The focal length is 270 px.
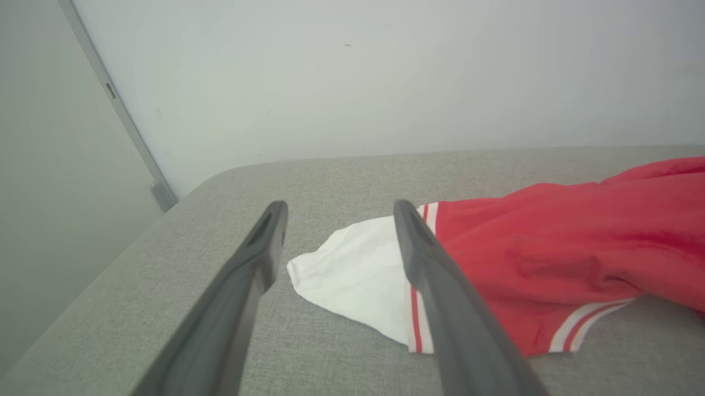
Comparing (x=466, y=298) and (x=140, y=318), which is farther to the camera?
(x=140, y=318)

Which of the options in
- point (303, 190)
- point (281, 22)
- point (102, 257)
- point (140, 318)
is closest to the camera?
point (140, 318)

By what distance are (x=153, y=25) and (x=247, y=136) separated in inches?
12.13

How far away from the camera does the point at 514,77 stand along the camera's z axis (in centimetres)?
52.2

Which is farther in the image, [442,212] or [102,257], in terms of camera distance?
[102,257]

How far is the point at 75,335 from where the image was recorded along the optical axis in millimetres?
242

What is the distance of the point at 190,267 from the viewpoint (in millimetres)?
288

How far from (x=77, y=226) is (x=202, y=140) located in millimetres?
343

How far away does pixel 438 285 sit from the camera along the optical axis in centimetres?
7.0

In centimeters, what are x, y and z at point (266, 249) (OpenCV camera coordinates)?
(-2.5, 1.8, 8.1)

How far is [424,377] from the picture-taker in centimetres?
17.0

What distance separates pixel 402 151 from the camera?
64.5 centimetres

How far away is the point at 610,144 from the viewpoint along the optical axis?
55.9cm

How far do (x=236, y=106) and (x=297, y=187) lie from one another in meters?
0.387

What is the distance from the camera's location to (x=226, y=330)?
0.061m

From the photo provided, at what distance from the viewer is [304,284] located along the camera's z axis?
0.237 meters

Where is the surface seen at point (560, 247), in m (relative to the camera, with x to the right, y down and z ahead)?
(0.137, 0.037, 0.170)

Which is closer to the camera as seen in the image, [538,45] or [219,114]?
[538,45]

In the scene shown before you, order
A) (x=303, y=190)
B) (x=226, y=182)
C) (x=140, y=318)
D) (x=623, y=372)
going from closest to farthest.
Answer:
1. (x=623, y=372)
2. (x=140, y=318)
3. (x=303, y=190)
4. (x=226, y=182)

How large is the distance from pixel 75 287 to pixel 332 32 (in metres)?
0.797

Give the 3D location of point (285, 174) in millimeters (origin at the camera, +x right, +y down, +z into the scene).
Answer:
(-106, -26, 442)

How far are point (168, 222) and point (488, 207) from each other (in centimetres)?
42.1

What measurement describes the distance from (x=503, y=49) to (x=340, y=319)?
55.8cm
